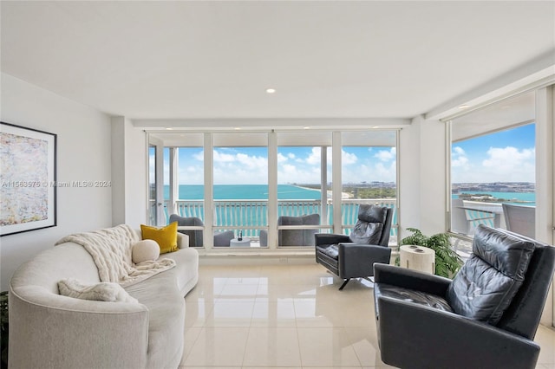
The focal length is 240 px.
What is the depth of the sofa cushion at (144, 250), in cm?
296.3
